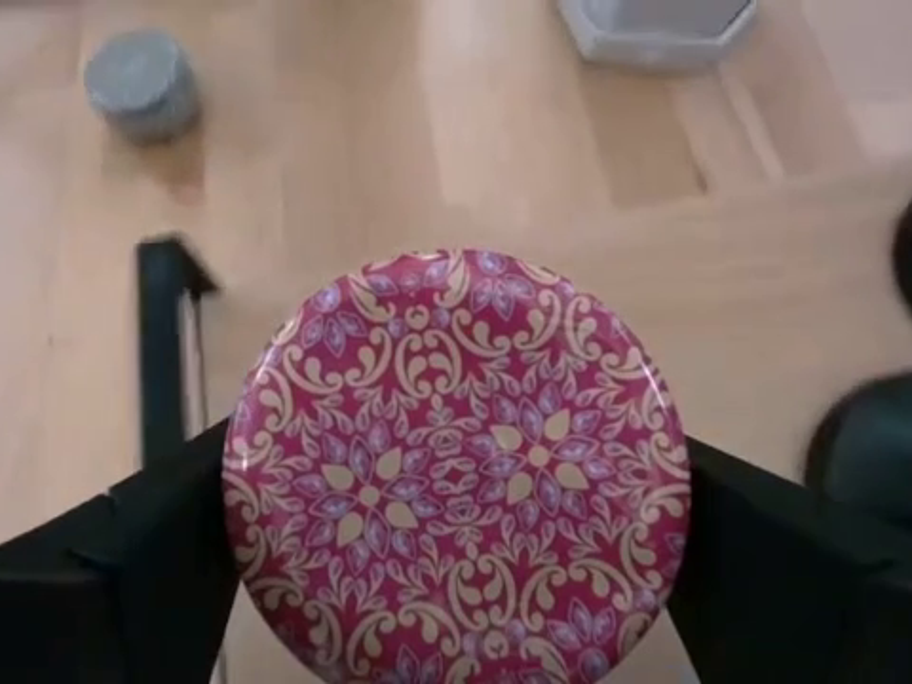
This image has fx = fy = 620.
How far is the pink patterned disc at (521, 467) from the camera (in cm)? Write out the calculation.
Physical size ≈ 6.0 cm
Opposite edges: (225, 467), (686, 467)
Size in pixels = 686 - 225 = 461 px
Distance from the camera = focal length * physical size / size in pixels = 620 * 6.0 / 461 = 8.1 cm
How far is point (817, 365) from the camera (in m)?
0.16
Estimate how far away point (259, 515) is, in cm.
8.0
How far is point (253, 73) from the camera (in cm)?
39.7
